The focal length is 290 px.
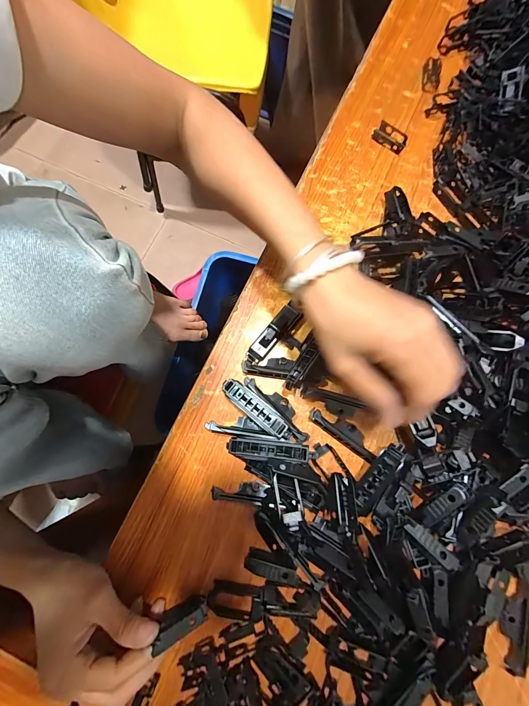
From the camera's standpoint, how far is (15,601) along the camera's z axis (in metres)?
0.30

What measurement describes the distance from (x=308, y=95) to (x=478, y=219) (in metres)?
0.71

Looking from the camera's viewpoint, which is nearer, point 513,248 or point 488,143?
point 513,248

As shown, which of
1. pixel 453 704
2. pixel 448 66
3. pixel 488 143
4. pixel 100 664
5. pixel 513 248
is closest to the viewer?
pixel 100 664

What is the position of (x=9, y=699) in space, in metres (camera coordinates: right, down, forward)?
(-0.212, 0.288, 0.244)

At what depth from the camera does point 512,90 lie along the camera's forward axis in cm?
32.4

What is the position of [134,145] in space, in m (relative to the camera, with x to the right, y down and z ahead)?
(-0.107, -0.170, 0.242)

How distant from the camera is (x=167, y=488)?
281mm

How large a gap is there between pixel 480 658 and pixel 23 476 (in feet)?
1.26

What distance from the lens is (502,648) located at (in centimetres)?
25.7

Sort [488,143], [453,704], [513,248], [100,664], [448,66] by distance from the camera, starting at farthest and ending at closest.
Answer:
[448,66] > [488,143] > [513,248] > [453,704] > [100,664]

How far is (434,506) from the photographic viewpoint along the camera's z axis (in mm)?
241

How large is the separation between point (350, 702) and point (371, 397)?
0.871ft

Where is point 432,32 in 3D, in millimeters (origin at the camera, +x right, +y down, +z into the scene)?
(221, -422, 388)

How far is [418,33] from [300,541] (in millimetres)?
631

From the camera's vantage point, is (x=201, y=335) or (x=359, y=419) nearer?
(x=359, y=419)

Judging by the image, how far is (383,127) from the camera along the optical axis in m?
0.35

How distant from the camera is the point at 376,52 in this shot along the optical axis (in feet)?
1.25

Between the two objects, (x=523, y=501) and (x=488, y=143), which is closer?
(x=523, y=501)

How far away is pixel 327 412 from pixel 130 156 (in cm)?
86.9

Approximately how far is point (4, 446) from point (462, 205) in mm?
481

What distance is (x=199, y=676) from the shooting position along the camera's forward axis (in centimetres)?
24.7

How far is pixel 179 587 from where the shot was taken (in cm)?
26.5
